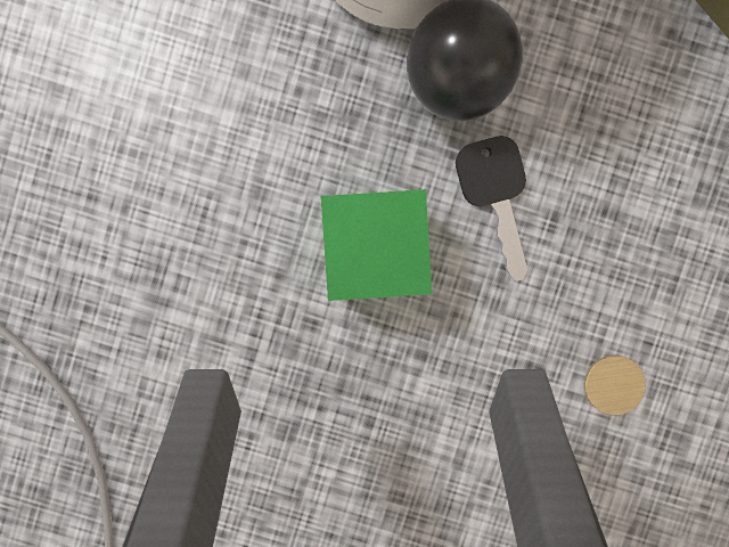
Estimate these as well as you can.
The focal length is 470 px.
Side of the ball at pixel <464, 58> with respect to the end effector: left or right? Right
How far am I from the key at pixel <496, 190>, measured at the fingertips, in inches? 4.2 in
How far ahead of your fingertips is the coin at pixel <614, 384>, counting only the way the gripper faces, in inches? 1.7 in
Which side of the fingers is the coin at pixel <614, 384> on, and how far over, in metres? 0.101 m right
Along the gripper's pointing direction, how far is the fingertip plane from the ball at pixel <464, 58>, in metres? 0.090 m
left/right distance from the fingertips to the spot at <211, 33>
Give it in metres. 0.060 m left
